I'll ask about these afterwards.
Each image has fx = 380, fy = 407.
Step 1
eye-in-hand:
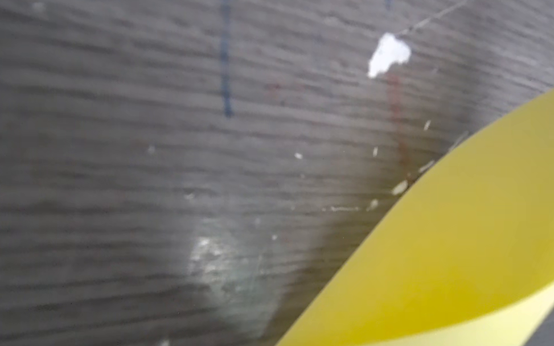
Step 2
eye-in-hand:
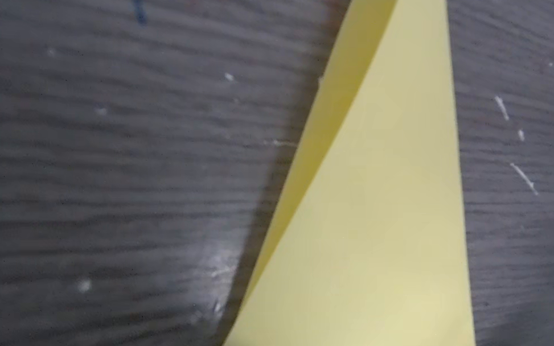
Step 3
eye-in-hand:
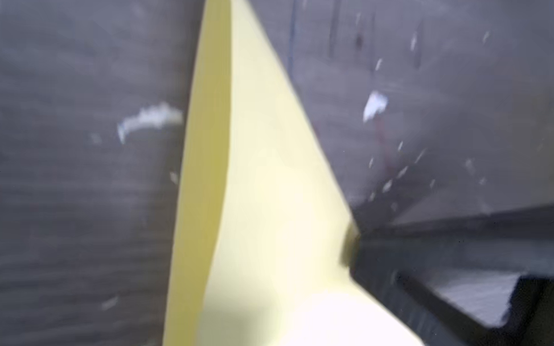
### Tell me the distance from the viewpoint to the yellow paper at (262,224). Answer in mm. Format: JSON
{"answer_mm": 112}

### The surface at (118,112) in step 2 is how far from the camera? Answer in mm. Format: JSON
{"answer_mm": 60}

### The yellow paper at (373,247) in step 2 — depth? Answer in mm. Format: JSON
{"answer_mm": 85}

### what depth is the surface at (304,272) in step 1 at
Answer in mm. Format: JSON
{"answer_mm": 79}

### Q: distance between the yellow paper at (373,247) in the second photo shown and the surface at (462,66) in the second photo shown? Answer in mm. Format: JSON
{"answer_mm": 44}

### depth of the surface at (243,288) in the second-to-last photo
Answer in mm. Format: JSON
{"answer_mm": 74}

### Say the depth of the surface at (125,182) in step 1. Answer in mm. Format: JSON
{"answer_mm": 58}

